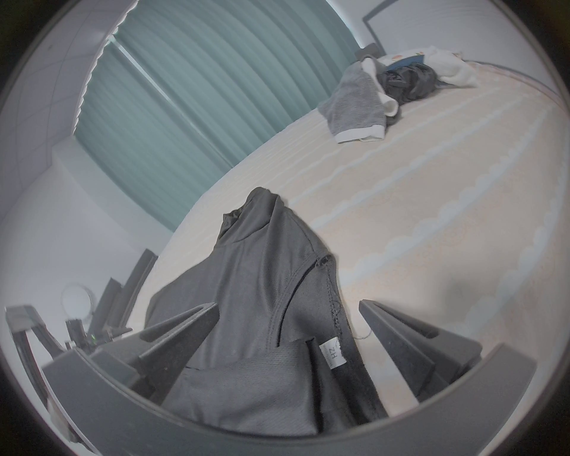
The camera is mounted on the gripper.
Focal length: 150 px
(1) Please compute the straight-line distance between the surface at (251, 151) and the surface at (387, 255). (in centimeters) Just the number.
Solution: 160.5
(2) How far into the scene is the surface at (153, 153), counting from the camera? (in centimeters) Just the number.
Solution: 133.3
(3) how far apart the surface at (153, 153) and the surface at (310, 263)
(in centimeters) Just the number.
Solution: 213.9
(4) The surface at (337, 321) to the surface at (350, 316), how far? (in centimeters) Just the number.
Solution: 1.0
(5) Say the depth of the surface at (298, 238). (in centimeters) Just the number.
Solution: 17.8
(6) the surface at (251, 151) vs the surface at (310, 263), which is further away
Solution: surface at (251, 151)
(7) Work out how far the surface at (350, 316) is from the camera's viewpoint. (in centimeters) Just the number.
Solution: 10.1
